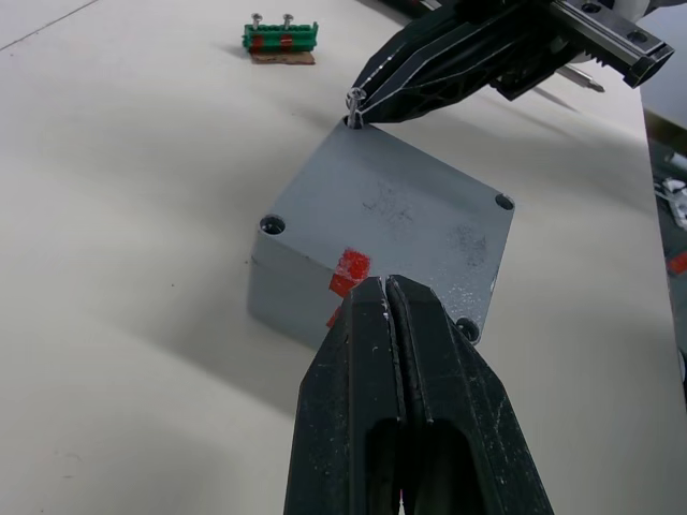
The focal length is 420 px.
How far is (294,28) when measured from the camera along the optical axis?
27.4 centimetres

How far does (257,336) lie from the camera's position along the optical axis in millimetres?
162

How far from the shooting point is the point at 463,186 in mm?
161

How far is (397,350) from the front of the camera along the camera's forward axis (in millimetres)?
68

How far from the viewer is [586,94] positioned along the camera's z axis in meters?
0.391

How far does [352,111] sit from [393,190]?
0.121 ft

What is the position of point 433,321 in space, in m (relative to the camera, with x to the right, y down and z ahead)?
(0.015, 0.011, 0.071)

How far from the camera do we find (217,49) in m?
0.265

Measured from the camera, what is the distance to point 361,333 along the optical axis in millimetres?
69

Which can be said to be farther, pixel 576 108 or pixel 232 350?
pixel 576 108

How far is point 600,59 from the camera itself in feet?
0.487

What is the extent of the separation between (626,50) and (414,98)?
2.82 inches

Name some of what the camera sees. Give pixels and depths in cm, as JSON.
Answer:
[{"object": "lid", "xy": [396, 215], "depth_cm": 14.5}]

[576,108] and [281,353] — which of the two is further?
[576,108]

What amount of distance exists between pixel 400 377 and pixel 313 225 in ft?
0.249

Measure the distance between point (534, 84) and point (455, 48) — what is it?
43mm

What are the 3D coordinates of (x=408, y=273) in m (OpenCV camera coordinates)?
(0.020, 0.005, 0.131)
